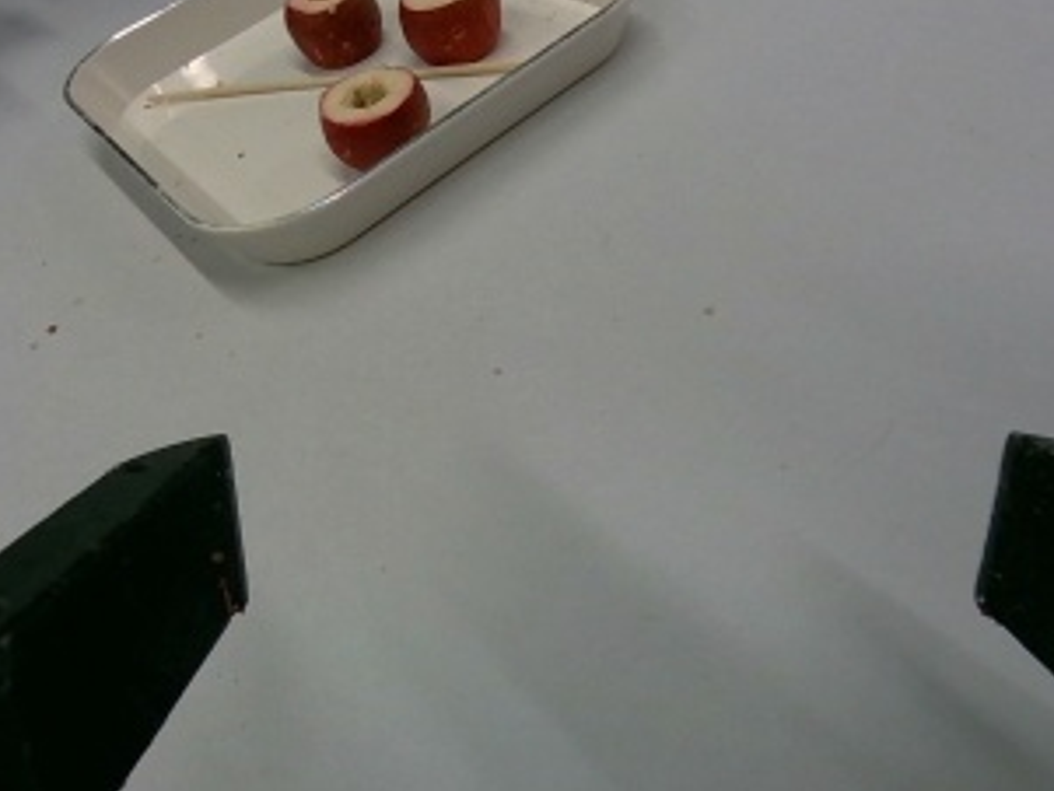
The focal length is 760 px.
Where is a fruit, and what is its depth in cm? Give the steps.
Location: (376, 117)
Opposite edges: (326, 139), (423, 91)
Span in pixels = √((423 − 326)² + (139 − 91)²) = 108 px
Physical span ≈ 2.9 cm
Distance from the camera = focal length × physical span / span in pixels = 760 × 2.9 / 108 = 20.4 cm
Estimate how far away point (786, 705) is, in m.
0.113
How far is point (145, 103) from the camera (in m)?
0.264
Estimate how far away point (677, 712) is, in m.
0.116
